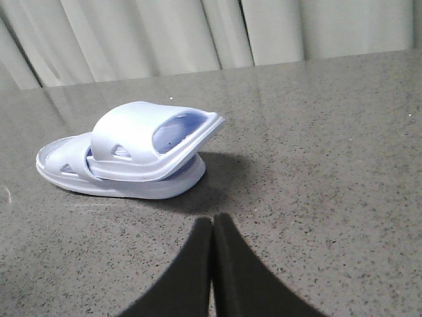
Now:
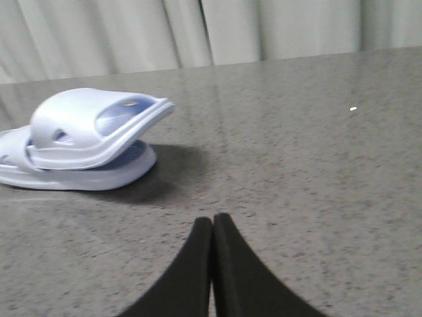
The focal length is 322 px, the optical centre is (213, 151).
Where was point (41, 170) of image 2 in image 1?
[101, 180]
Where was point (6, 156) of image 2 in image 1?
[68, 165]
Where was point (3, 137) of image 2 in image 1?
[63, 146]
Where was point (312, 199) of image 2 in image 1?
[372, 215]
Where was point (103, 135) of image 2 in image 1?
[160, 153]
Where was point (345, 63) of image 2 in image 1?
[397, 62]
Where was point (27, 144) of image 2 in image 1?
[86, 155]
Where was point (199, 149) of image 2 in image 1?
[247, 158]
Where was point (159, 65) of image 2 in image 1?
[200, 67]
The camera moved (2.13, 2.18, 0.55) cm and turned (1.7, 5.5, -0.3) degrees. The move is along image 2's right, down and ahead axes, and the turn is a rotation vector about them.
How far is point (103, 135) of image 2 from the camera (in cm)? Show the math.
Match in image 1: (160, 153)
Lens distortion: small
Without the rotation = (160, 153) rotated by (-1.7, -5.5, 0.3) degrees = (128, 162)
Disparity in y = 162 - 135 = 27 px
Pixels from centre = 162 - 151 = 11 px
Depth = (focal length * move down - pixels from centre * move ahead) / disparity = (322 * 2.18 - 11 * 0.55) / 27 = (701.96 - 6.05) / 27 = 695.91 / 27 = 25.8 cm
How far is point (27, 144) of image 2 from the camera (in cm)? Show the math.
Match in image 1: (86, 155)
Lens distortion: small
Without the rotation = (86, 155) rotated by (-1.7, -5.5, 0.3) degrees = (49, 164)
Disparity in x = 49 - 27 = 22 px
Pixels from centre = 49 - 213 = -164 px
Depth = (focal length * move right - pixels from centre * move ahead) / disparity = (322 * 2.13 - (-164) * 0.55) / 22 = (685.86 - (-90.2)) / 22 = 776.06 / 22 = 35.3 cm
